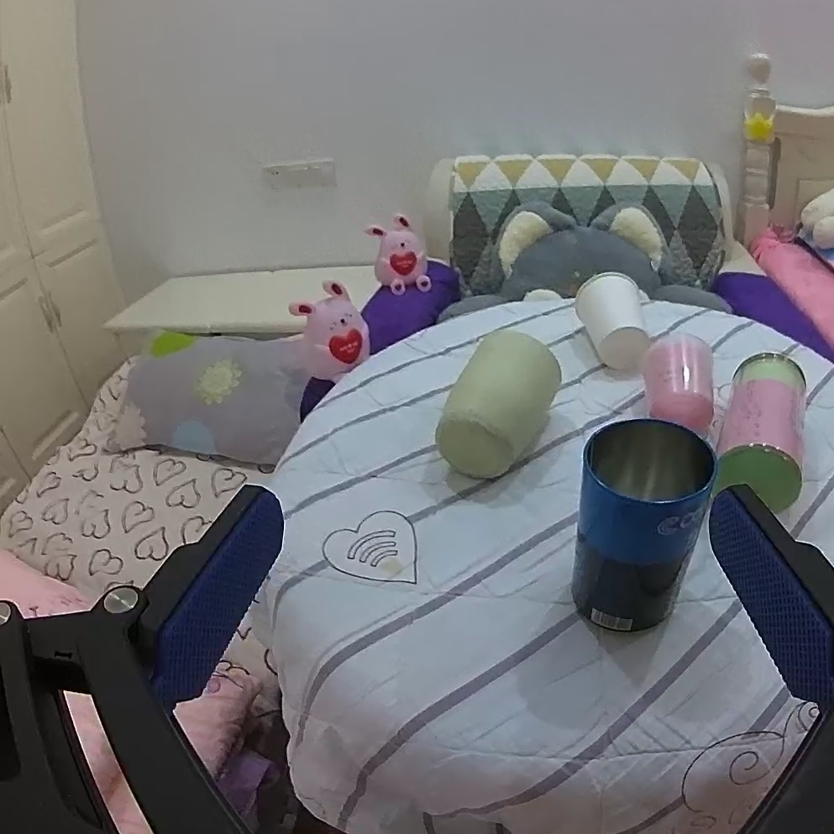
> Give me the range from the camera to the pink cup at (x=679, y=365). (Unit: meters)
0.395
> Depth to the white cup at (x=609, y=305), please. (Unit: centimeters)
50.0
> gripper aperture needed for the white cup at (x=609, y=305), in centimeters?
5.8
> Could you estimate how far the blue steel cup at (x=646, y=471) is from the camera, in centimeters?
25.1
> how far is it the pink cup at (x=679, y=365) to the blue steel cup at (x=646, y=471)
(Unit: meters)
0.167
